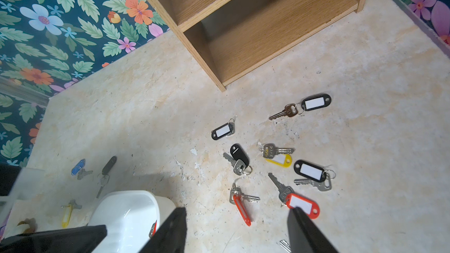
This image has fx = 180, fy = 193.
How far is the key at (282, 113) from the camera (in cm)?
32.3
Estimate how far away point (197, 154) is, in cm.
36.4
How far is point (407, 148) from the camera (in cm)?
24.4
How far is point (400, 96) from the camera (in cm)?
27.0
